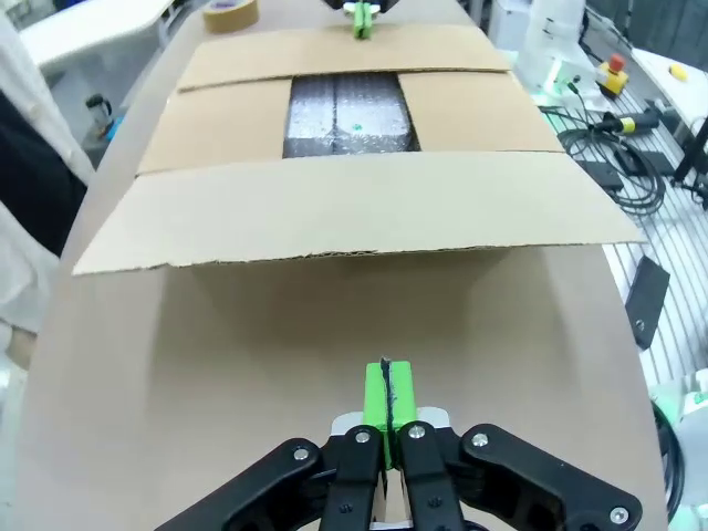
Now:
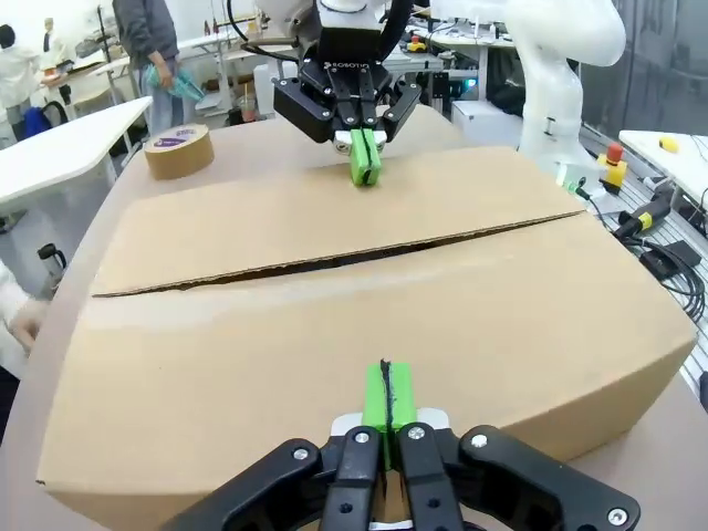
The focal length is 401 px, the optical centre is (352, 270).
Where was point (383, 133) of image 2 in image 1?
[378, 6]
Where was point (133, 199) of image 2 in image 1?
[190, 48]
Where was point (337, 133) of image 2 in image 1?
[346, 4]
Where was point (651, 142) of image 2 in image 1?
[660, 66]
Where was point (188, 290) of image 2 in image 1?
[240, 87]
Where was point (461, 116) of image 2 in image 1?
[500, 10]
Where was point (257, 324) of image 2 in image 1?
[279, 103]
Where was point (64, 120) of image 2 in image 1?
out of view
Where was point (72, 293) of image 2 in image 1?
[141, 112]
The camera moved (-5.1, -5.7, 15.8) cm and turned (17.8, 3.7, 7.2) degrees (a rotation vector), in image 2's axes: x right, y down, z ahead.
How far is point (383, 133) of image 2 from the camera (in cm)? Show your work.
Same point in image 1: (378, 6)
Lens distortion: too large to triangulate
Depth by eye: about 29.4 cm
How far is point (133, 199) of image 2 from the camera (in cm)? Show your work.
Same point in image 1: (190, 48)
Lens distortion: too large to triangulate
Depth by eye: about 53.4 cm
